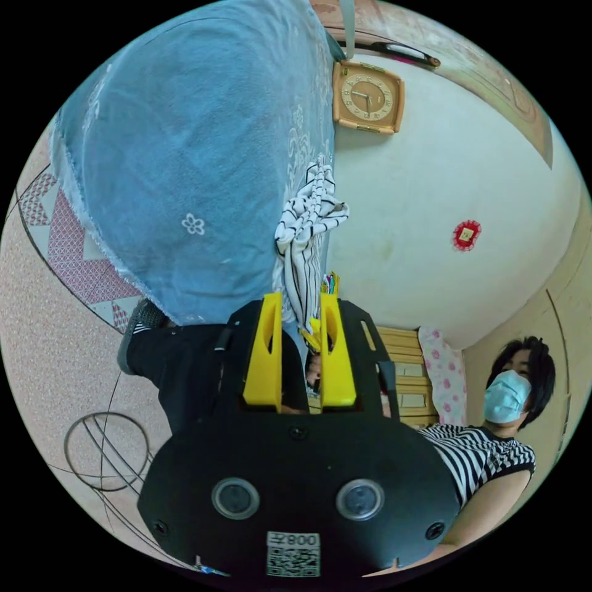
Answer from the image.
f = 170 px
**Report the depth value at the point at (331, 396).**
6.3 cm

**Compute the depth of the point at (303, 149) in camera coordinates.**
27.9 cm

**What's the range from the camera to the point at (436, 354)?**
206.7 cm

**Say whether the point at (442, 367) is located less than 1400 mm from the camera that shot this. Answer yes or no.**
no

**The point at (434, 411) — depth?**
165.3 cm

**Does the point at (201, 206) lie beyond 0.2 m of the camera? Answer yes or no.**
no

